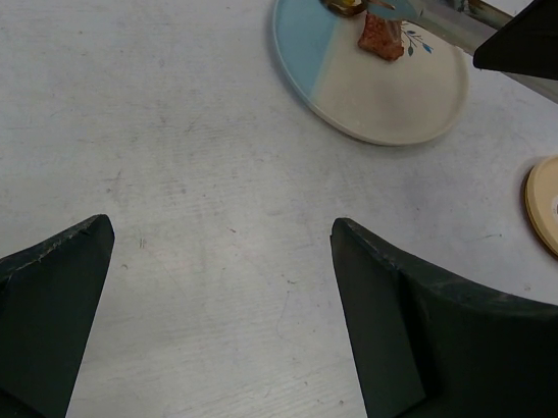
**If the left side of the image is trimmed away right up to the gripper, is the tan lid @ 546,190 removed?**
no

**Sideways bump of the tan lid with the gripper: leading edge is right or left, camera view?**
right

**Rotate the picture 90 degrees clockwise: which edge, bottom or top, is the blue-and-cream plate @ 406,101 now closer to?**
bottom

